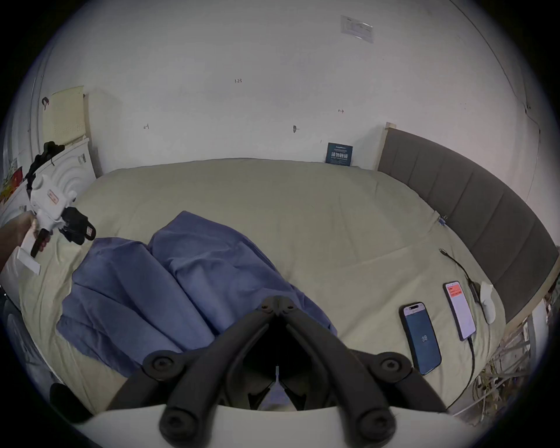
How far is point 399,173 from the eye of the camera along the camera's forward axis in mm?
730

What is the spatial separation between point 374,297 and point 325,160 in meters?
0.931

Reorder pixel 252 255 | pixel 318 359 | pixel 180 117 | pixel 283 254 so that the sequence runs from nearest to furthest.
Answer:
pixel 318 359, pixel 252 255, pixel 283 254, pixel 180 117

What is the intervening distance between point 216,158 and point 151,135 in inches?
20.81

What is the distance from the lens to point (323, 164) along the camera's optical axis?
877 millimetres

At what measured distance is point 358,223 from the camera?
429 millimetres

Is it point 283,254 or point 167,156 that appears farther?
point 167,156

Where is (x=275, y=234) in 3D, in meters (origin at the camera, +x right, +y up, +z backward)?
(-0.011, -0.023, -0.380)

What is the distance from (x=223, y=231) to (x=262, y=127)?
0.766 metres

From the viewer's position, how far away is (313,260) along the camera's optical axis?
327mm

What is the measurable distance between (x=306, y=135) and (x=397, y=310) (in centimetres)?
96.7

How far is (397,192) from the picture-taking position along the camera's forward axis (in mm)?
613

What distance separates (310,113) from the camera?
2.688ft

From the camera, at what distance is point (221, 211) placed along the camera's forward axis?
43.9 cm

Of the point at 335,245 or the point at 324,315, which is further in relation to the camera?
the point at 335,245

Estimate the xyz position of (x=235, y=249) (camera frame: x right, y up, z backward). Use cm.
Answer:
(-8.5, -4.8, -30.8)

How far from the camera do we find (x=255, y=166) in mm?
774

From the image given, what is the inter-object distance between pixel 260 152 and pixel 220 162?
0.257 metres

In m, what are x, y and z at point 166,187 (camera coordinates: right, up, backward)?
(-0.455, 0.149, -0.555)

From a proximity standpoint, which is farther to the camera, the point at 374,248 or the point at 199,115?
the point at 199,115

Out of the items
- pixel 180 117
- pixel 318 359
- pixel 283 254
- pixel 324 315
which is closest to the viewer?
pixel 318 359

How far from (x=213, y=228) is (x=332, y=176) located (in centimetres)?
57.8

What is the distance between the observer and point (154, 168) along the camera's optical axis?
2.524 ft
